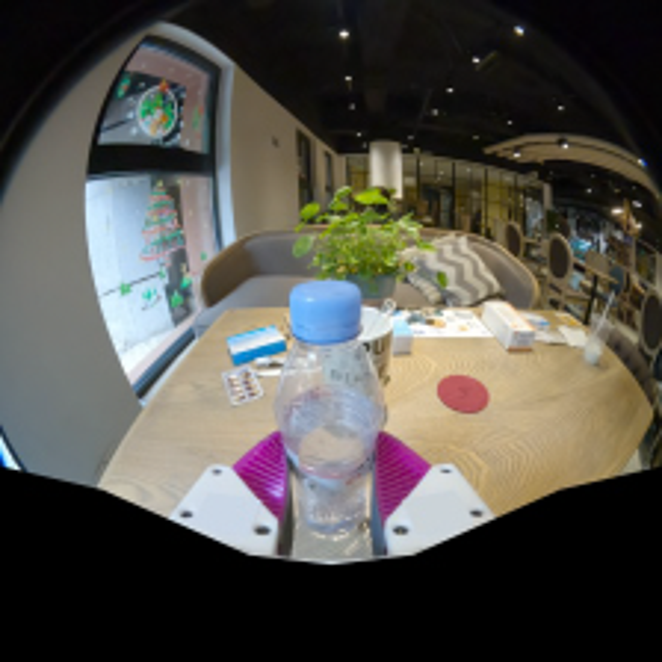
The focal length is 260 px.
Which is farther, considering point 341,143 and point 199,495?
point 341,143

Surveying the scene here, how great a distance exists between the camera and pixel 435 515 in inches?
2.49

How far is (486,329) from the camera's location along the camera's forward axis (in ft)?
1.77

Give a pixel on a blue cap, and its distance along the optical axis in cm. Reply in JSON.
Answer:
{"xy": [326, 308], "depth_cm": 8.9}

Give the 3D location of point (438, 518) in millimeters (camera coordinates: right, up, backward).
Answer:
(35, -62, -61)

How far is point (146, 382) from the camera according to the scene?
0.92 meters

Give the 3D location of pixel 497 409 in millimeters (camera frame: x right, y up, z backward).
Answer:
(248, -120, -315)

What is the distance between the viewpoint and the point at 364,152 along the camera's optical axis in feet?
16.55

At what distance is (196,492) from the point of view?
7.2 centimetres

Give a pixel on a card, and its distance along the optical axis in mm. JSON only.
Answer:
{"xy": [240, 385], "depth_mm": 393}

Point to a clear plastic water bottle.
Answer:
[329,400]

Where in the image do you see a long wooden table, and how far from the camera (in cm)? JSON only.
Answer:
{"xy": [503, 444], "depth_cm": 25.7}

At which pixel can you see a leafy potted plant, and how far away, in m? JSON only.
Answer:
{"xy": [362, 237], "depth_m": 0.500}

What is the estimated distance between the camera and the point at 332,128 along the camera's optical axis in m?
3.96

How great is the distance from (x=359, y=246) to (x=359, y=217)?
6.0cm

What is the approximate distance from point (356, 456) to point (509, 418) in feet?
1.06

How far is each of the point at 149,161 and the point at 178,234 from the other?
0.52 metres

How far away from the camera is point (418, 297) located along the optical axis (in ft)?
4.23

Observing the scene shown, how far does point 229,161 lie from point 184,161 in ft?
1.37

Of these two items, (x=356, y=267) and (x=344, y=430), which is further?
(x=356, y=267)

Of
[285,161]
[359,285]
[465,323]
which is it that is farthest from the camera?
[285,161]

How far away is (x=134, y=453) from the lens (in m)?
0.24

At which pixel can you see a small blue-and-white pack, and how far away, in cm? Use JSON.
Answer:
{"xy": [258, 350], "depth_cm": 45.3}
